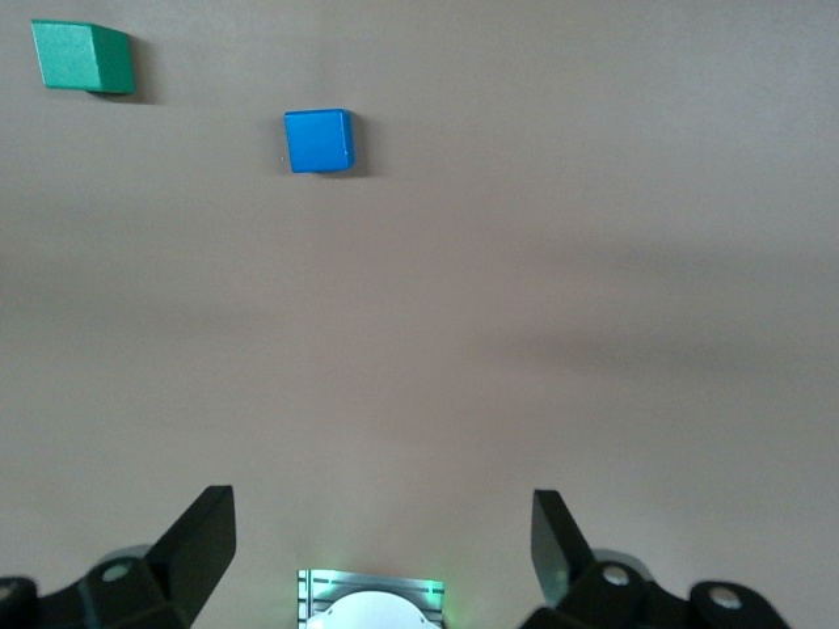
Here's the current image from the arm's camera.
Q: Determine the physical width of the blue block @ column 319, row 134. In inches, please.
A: 2.1 in
